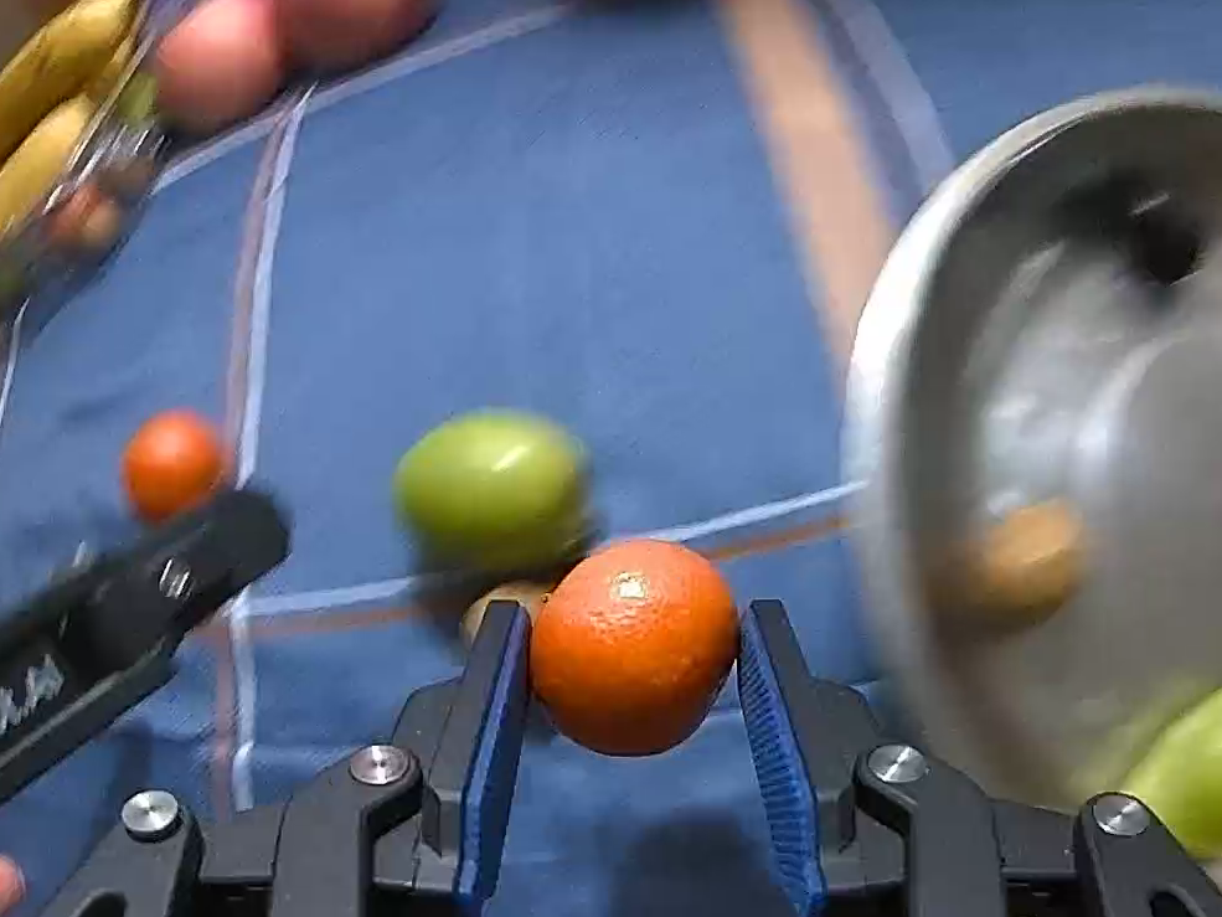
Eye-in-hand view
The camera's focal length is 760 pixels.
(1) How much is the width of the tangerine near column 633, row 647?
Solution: 3.0 centimetres or so.
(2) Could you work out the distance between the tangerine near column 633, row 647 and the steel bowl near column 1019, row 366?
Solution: Around 13.3 centimetres.
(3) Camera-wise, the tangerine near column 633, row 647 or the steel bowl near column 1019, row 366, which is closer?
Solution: The tangerine is in front.
